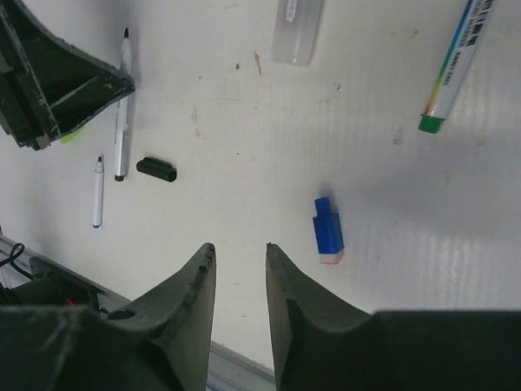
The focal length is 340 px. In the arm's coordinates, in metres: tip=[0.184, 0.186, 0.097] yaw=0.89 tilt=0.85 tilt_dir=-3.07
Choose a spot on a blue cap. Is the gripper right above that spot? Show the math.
Blue cap: pixel (326, 221)
Where the gripper would land: (316, 212)
Gap right in the image: about 0.009 m
Gap up in the image: about -0.003 m
Image right, in the arm's axes = (cos(yaw), sin(yaw)) = (cos(0.89), sin(0.89)) = (0.629, 0.777)
Image up, in the arm's axes = (-sin(yaw), cos(yaw)) = (-0.777, 0.629)
Move = gap right * image right + gap up * image up = 0.009 * (0.629, 0.777) + (-0.003) * (-0.777, 0.629) = (0.008, 0.005) m
New position = tip + move = (0.184, 0.186) + (0.008, 0.005) = (0.192, 0.191) m
Distance to move = sqrt(0.008^2 + 0.005^2) = 0.009 m
Lined up (within 0.02 m)? 0.009 < 0.02, so yes
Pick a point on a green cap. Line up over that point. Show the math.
Green cap: pixel (431, 125)
Where the gripper would land: (316, 212)
Gap right in the image: about 0.055 m
Gap up in the image: about 0.052 m
Image right, in the arm's axes = (cos(yaw), sin(yaw)) = (cos(0.89), sin(0.89)) = (0.629, 0.777)
Image up, in the arm's axes = (-sin(yaw), cos(yaw)) = (-0.777, 0.629)
Move = gap right * image right + gap up * image up = 0.055 * (0.629, 0.777) + 0.052 * (-0.777, 0.629) = (-0.006, 0.075) m
New position = tip + move = (0.184, 0.186) + (-0.006, 0.075) = (0.178, 0.261) m
Distance to move = sqrt((-0.006)^2 + 0.075^2) = 0.075 m
Lined up already (within 0.02 m)? 0.075 >= 0.02, so no
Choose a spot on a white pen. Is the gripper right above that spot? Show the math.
White pen: pixel (122, 121)
Where the gripper would land: (316, 212)
Gap right in the image: about -0.195 m
Gap up in the image: about 0.048 m
Image right, in the arm's axes = (cos(yaw), sin(yaw)) = (cos(0.89), sin(0.89)) = (0.629, 0.777)
Image up, in the arm's axes = (-sin(yaw), cos(yaw)) = (-0.777, 0.629)
Move = gap right * image right + gap up * image up = -0.195 * (0.629, 0.777) + 0.048 * (-0.777, 0.629) = (-0.160, -0.121) m
New position = tip + move = (0.184, 0.186) + (-0.160, -0.121) = (0.024, 0.065) m
Distance to move = sqrt((-0.160)^2 + (-0.121)^2) = 0.201 m
Lined up (within 0.02 m)? 0.201 >= 0.02, so no
